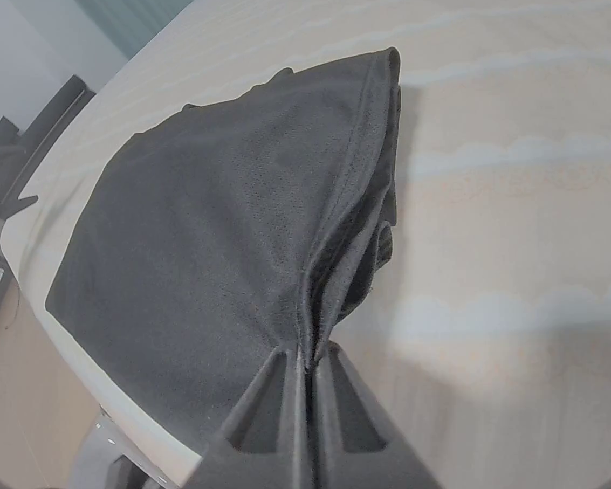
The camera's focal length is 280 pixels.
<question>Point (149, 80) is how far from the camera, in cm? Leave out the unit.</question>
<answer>46.3</answer>
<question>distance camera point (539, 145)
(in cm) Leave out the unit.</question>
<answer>10.6</answer>
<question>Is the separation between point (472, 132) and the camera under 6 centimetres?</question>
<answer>no</answer>
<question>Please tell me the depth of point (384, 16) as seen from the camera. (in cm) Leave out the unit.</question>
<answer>20.8</answer>
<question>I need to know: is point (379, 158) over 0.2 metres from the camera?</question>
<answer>no</answer>
